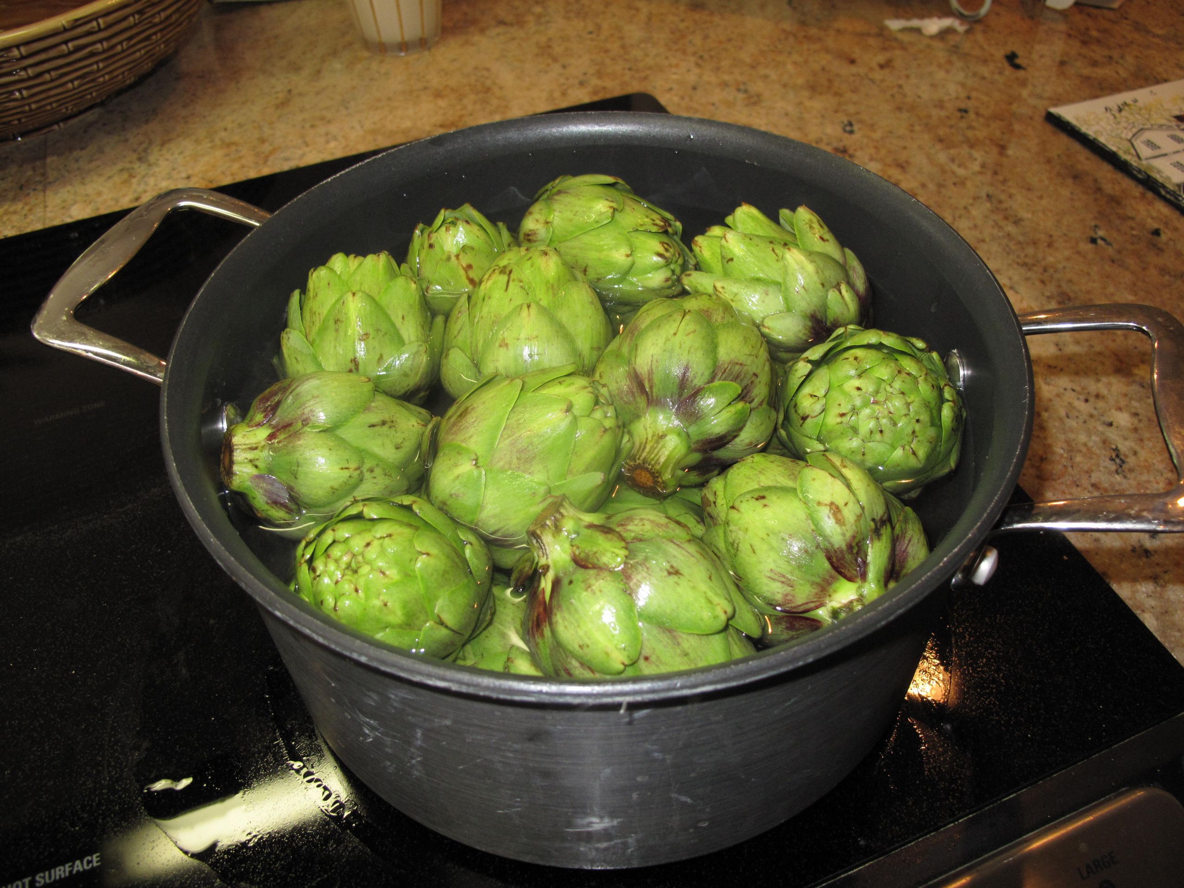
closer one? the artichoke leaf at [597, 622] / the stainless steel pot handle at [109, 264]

The artichoke leaf.

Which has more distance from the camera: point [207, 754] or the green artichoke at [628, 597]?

Point [207, 754].

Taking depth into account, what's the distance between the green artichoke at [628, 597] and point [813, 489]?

8.6 centimetres.

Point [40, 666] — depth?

49.4 centimetres.

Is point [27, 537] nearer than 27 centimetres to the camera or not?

No.

